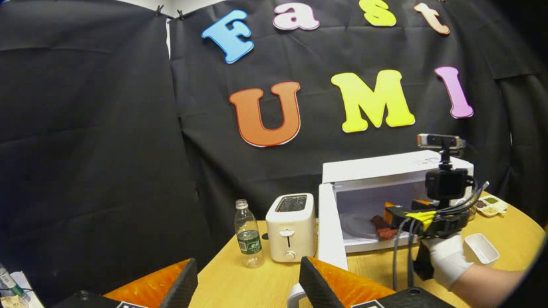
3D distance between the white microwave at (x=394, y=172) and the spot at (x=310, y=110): 20.1 inches
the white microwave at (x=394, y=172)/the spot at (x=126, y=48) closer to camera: The white microwave at (x=394, y=172)
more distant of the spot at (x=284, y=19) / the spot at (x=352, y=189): The spot at (x=284, y=19)
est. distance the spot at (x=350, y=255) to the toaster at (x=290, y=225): 7.6 inches
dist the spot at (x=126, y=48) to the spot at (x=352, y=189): 39.9 inches
